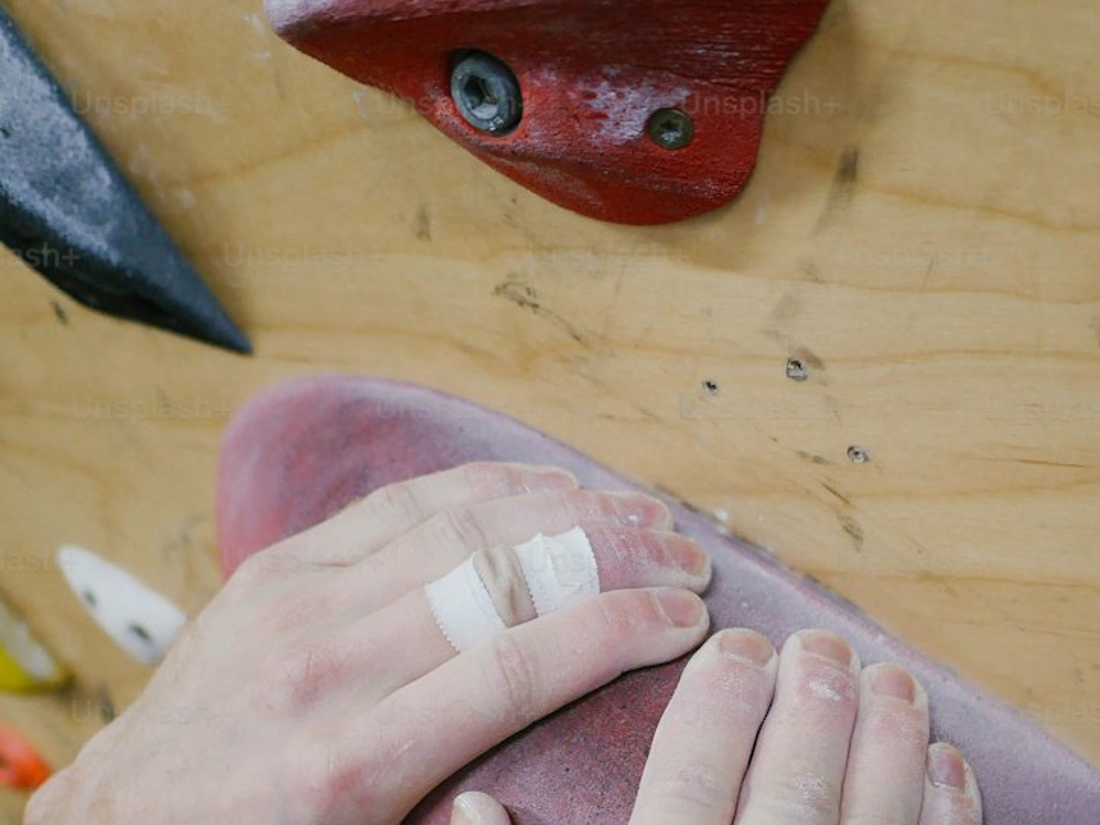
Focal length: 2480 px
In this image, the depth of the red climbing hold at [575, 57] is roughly 0.704 m.
